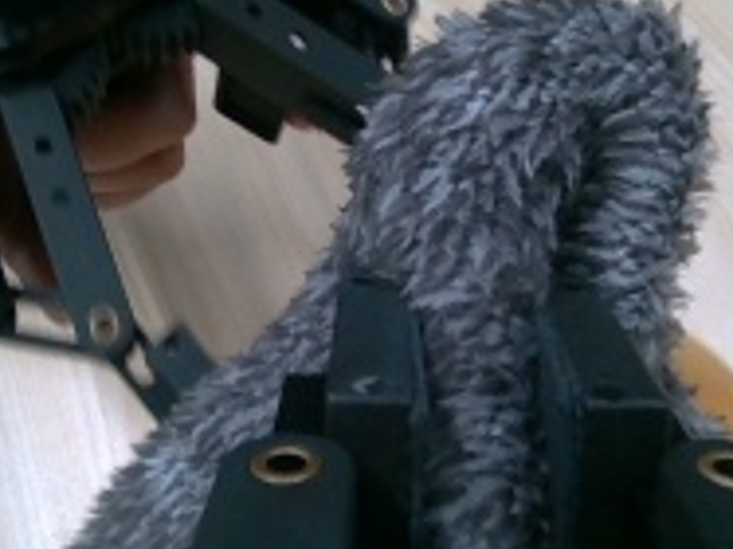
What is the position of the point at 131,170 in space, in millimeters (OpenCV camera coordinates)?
(-56, -25, 204)

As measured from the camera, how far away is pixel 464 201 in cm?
9.3

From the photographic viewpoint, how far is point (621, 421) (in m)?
0.072

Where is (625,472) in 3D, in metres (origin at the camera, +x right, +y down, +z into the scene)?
(0.022, 0.017, 0.073)

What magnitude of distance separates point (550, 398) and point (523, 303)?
1.3cm

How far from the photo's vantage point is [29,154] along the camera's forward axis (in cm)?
14.7

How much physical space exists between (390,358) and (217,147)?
248mm

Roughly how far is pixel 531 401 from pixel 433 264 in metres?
0.018

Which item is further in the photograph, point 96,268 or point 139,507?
point 96,268

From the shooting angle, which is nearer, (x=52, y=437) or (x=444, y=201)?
(x=444, y=201)

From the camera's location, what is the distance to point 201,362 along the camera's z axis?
141 mm

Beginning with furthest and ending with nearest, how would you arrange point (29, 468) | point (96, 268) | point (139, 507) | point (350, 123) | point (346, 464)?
point (29, 468)
point (350, 123)
point (96, 268)
point (139, 507)
point (346, 464)

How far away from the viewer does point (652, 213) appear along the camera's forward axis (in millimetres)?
104

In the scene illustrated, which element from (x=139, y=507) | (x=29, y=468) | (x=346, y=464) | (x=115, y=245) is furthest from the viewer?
(x=115, y=245)

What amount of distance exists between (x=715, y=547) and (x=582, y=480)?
0.58 inches

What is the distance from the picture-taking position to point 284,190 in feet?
0.990

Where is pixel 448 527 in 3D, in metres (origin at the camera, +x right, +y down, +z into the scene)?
(0.008, 0.023, 0.079)

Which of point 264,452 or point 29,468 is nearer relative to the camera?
point 264,452

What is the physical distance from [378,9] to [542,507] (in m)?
0.116

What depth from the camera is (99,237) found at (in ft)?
0.475

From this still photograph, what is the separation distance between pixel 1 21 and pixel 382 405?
11.4cm

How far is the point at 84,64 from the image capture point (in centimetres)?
16.1

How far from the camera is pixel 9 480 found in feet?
0.820
